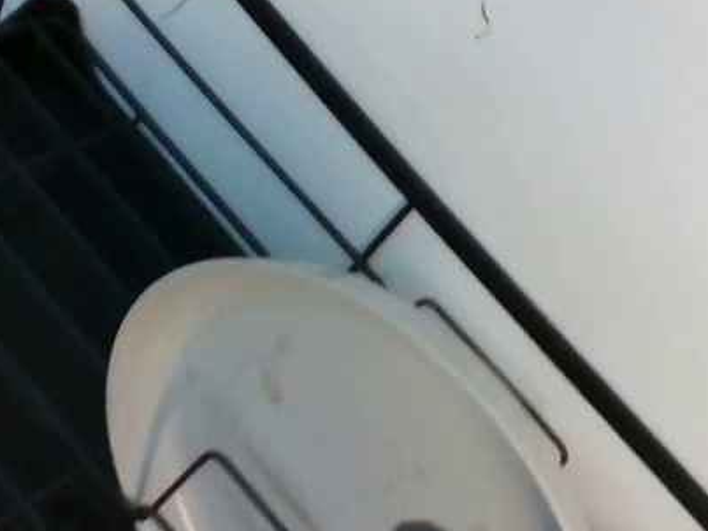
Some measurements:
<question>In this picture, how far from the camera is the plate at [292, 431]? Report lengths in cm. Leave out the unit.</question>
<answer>37.4</answer>
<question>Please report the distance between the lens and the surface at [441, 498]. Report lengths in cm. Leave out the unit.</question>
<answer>34.1</answer>
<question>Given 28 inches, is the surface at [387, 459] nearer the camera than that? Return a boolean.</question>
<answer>true</answer>
